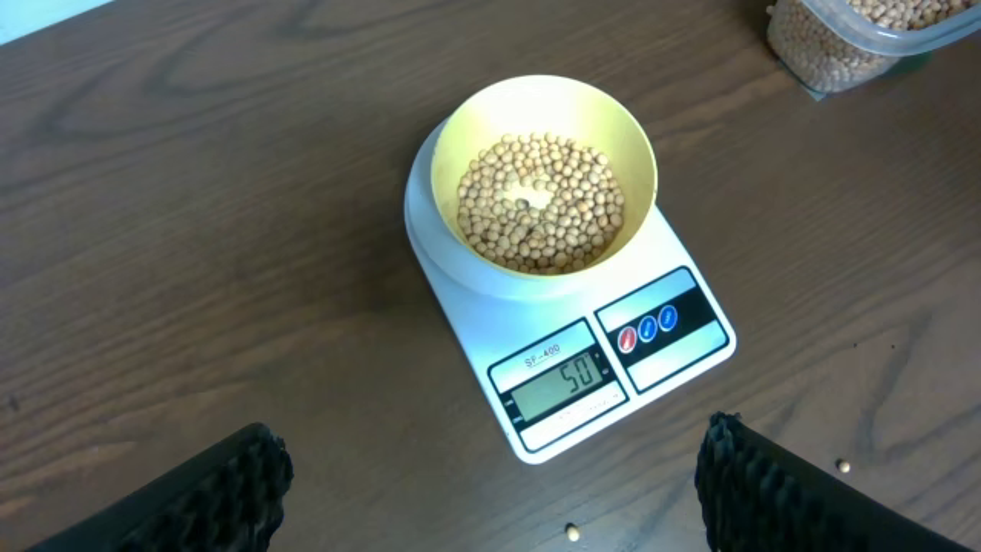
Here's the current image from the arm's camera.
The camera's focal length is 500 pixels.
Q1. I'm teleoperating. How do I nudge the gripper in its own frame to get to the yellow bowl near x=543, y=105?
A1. 2.9 centimeters right, 3.4 centimeters up and 23.7 centimeters forward, relative to the hand.

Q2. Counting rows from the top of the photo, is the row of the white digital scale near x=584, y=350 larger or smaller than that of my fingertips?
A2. The row number is smaller for the white digital scale near x=584, y=350.

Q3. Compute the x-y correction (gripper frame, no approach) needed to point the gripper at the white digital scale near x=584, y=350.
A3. In the end effector's frame, pointing the fingers straight at the white digital scale near x=584, y=350 calls for a shift of 5.4 centimeters right and 9.7 centimeters down.

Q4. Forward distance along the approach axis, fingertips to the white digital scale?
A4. 17.6 centimeters along the approach axis.

